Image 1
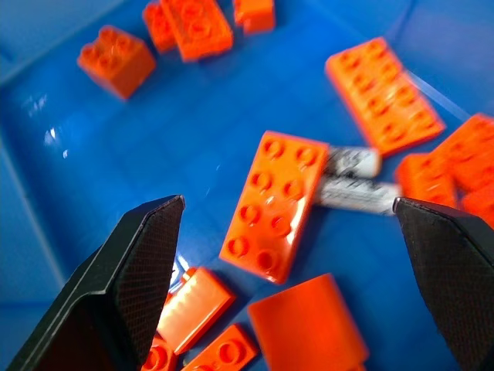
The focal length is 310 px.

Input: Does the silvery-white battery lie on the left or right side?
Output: right
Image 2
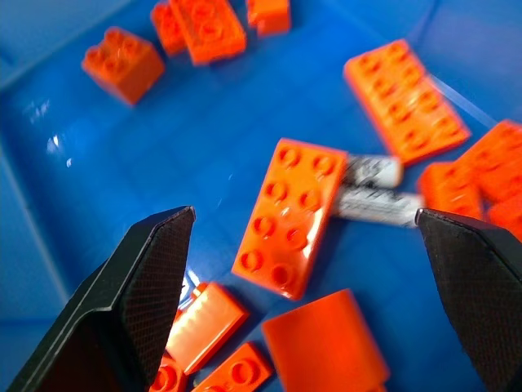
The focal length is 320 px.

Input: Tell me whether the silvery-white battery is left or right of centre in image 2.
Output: right
